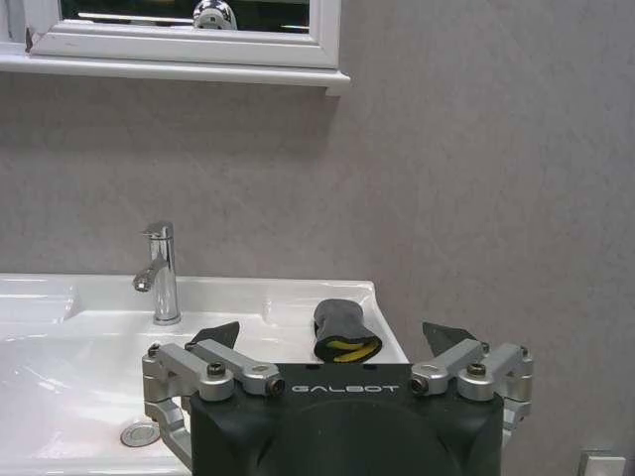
**Question:** Need depth of the surface at (479, 64) from the camera. [centimetres]
**Answer:** 71.6 cm

**Question:** The surface at (21, 430) nearer to the lens than the surface at (494, 145)? True or false?
**Answer:** True

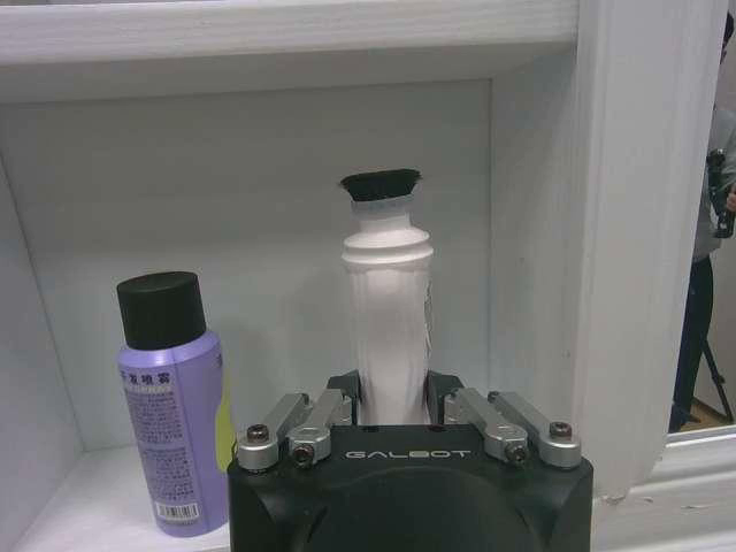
**Question:** Need depth of the surface at (137, 508) from the camera. [centimetres]
**Answer:** 22.8 cm

**Question:** The surface at (192, 232) nearer to the lens than the surface at (685, 63)? True or false?
**Answer:** False

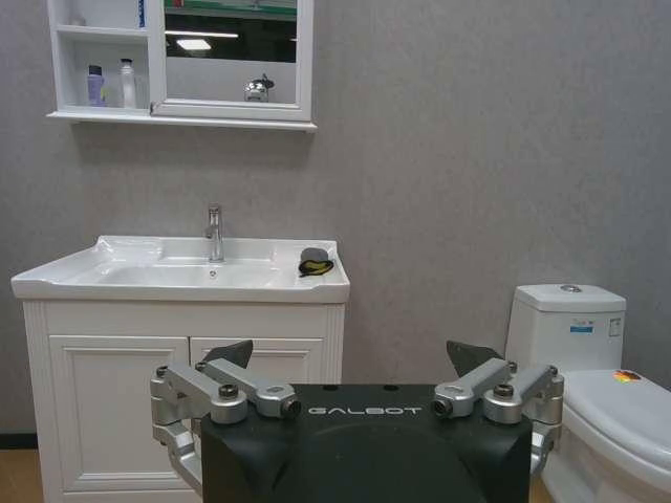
**Question:** Need depth of the surface at (483, 20) from the camera. [centimetres]
**Answer:** 129.7 cm

**Question:** The surface at (502, 186) nearer to the lens than the surface at (52, 16)? True or false?
**Answer:** False

